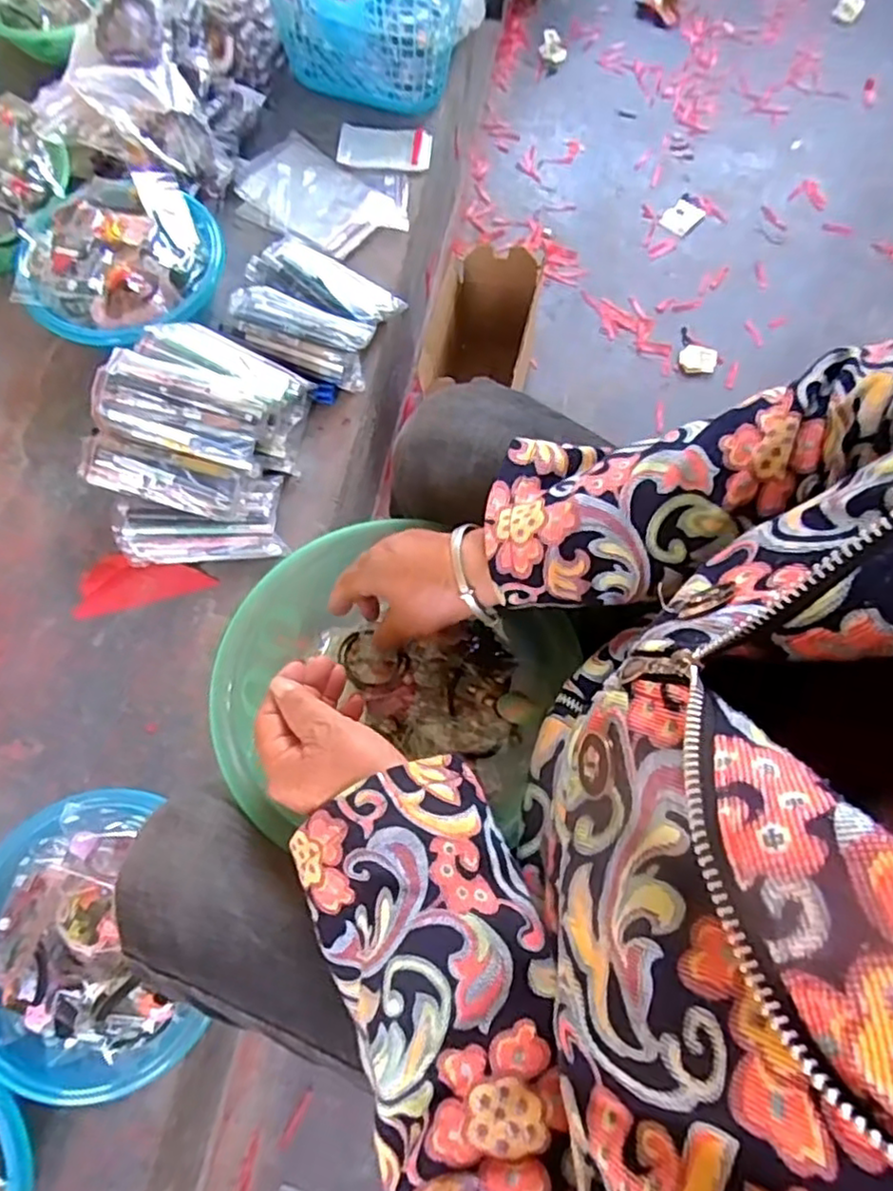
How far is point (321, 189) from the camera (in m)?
0.855
